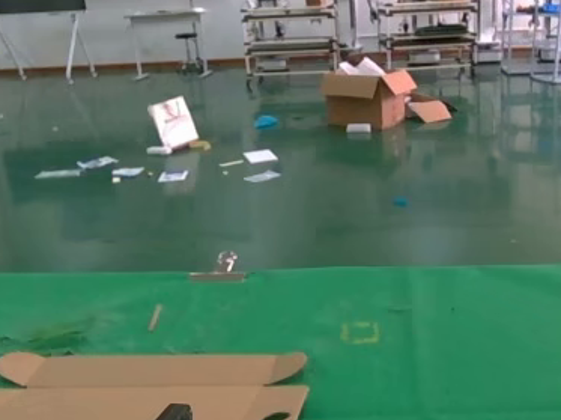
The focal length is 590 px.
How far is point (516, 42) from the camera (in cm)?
690.7
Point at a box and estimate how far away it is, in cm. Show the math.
Location: (358, 98)
Edge pixels: (325, 101), (404, 99)
Size in pixels = √((404 − 325)² + (101 − 99)²) = 79 px
Physical size ≈ 58.7 cm
Depth = focal length × physical size ÷ size in pixels = 590 × 58.7 ÷ 79 = 438.4 cm
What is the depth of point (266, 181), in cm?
360.1
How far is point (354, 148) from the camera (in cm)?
422.6
